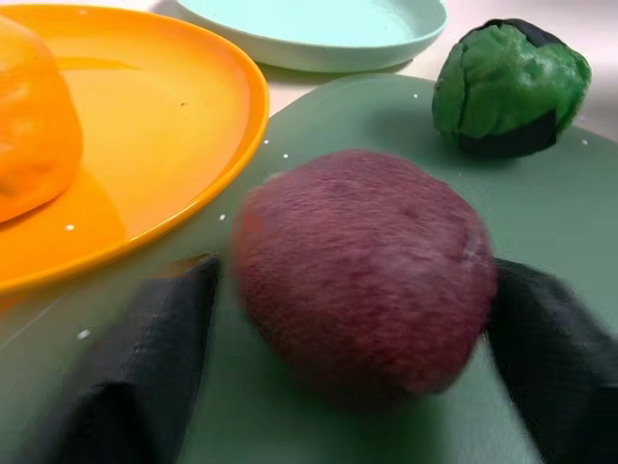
The distance between the camera and the point at (294, 119) comes out to 7.4 inches.
The depth of the point at (454, 254) is 2.9 inches.
The distance between the lens and the point at (27, 381) is 3.7 inches.
Between the point at (429, 186) and the point at (149, 334), the nearer to the camera turns out to be the point at (149, 334).
Given the point at (335, 76) and the point at (171, 280), the farther one from the lens is the point at (335, 76).
The point at (454, 254) and the point at (294, 119) are 5.3 inches apart.
A straight line from the point at (149, 334) to the point at (335, 76) would be 7.9 inches long.
